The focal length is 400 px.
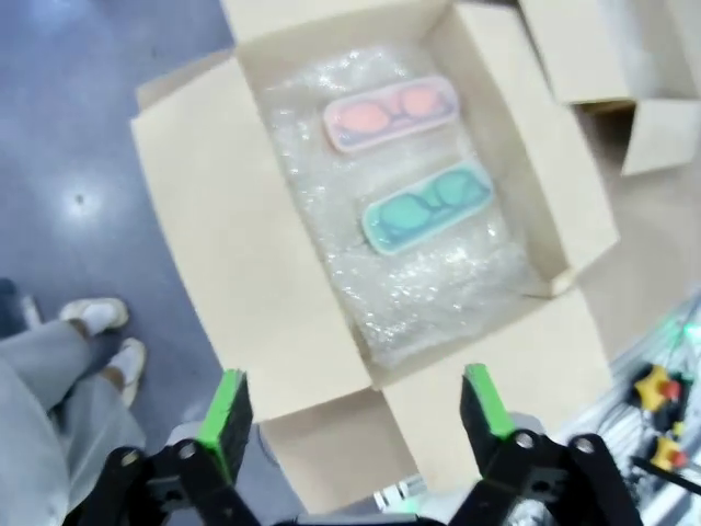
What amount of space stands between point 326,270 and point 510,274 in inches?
8.61

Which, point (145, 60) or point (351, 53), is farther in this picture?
point (145, 60)

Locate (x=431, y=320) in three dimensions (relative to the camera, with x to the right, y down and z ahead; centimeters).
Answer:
(8.7, 5.5, 41.8)

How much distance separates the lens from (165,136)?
33.6 centimetres

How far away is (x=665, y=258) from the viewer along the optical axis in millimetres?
533

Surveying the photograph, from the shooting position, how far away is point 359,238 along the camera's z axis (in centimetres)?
43.7

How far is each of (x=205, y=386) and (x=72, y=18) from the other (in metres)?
1.519

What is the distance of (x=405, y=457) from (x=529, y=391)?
0.195 meters

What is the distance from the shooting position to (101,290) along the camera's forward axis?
3.677 ft

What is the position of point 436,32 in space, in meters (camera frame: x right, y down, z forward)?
(0.105, -0.287, 0.415)

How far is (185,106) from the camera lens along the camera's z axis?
33.3 centimetres

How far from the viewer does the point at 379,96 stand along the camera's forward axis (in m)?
0.428

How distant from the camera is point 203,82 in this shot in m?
0.330

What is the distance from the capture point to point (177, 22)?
1.143 meters

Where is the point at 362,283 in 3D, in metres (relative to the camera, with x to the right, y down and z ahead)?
(0.013, 0.015, 0.429)

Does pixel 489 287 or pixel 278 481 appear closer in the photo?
pixel 489 287

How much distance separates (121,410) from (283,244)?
2.633ft

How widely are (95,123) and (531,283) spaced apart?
138.0 centimetres

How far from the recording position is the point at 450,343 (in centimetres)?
37.4

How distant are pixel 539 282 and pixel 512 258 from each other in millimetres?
50

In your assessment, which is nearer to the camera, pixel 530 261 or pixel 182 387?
pixel 530 261
